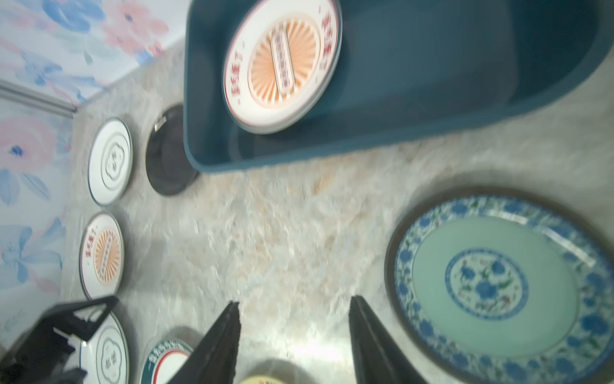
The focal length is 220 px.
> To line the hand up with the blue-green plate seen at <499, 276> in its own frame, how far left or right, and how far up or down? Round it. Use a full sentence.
To line the gripper up with the blue-green plate seen at <499, 276> in its own frame, it should move 18 centimetres right and 5 centimetres down.
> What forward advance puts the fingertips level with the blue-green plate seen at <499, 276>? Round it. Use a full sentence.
Projected onto the approach axis, the distance from the fingertips to the blue-green plate seen at <499, 276> comes to 7 centimetres.
